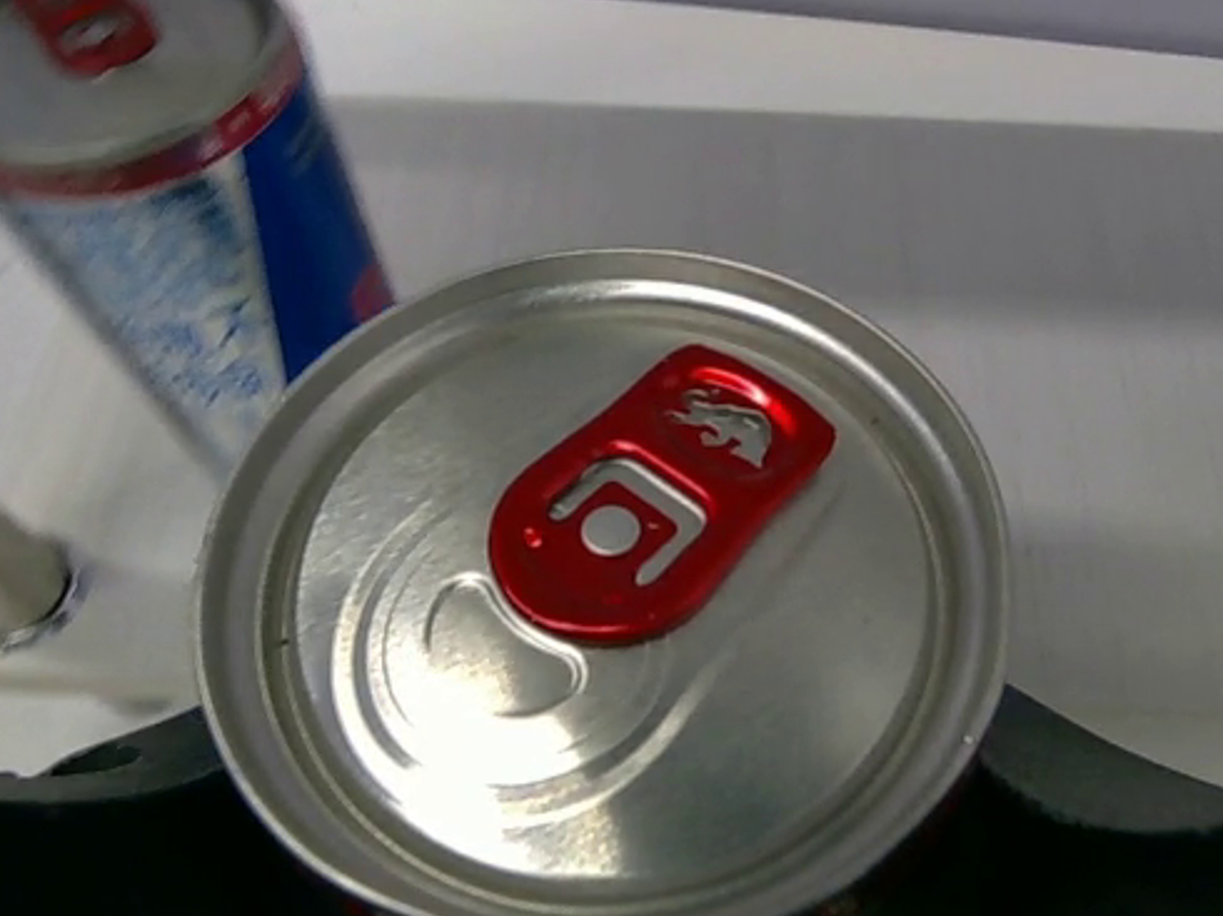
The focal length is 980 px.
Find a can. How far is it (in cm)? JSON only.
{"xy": [111, 71], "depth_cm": 13.5}
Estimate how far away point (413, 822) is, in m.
0.066
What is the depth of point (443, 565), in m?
0.076
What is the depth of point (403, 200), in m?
0.296
